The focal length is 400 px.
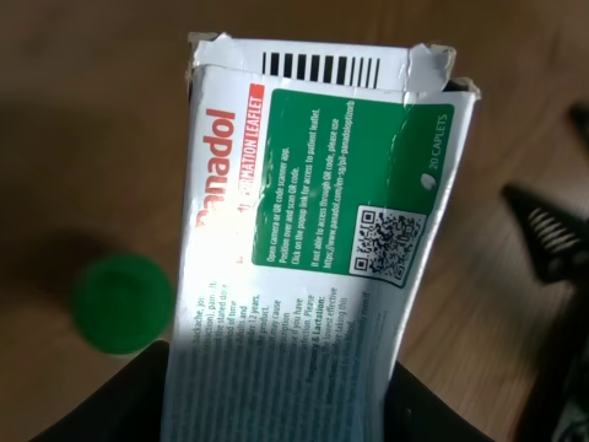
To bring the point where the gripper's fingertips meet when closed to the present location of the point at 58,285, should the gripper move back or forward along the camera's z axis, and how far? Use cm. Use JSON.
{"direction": "forward", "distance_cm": 22.4}

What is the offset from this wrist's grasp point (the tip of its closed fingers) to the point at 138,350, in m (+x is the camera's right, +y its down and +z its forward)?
(-0.095, 0.053, 0.162)

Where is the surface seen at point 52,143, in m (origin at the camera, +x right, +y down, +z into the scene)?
(-0.232, -0.075, 0.361)

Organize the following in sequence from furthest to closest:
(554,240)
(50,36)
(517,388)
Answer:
(517,388) → (50,36) → (554,240)

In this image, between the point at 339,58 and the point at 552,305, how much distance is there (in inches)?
21.38

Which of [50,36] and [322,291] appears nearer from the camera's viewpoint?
[322,291]

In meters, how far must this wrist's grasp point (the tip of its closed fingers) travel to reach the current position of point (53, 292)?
0.29

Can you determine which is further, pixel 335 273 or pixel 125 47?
pixel 125 47

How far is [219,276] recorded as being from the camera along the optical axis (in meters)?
0.07

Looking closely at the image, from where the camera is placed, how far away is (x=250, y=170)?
7.2 centimetres

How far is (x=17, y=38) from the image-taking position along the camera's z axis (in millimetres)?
387

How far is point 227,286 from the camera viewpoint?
74mm

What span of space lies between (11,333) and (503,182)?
58.4 centimetres

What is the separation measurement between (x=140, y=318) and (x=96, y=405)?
21.5 centimetres

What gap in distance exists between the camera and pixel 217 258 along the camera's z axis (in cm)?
7.3

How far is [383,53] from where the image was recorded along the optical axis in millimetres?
72

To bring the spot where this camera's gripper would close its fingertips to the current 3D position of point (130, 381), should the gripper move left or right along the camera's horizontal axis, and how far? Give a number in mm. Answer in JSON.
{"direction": "left", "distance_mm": 20}

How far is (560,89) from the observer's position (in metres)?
0.69

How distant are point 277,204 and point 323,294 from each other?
0.062ft

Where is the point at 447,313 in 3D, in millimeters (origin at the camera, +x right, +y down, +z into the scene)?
(164, 100, 446)

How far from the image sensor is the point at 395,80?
73mm

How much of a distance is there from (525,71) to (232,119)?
749 mm

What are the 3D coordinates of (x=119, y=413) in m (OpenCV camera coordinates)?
(-0.028, 0.031, 0.062)

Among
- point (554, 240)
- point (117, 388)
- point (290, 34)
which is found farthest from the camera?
point (290, 34)

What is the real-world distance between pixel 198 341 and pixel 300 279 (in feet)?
0.07

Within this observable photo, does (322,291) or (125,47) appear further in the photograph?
(125,47)

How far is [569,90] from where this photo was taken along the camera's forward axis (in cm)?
69.8
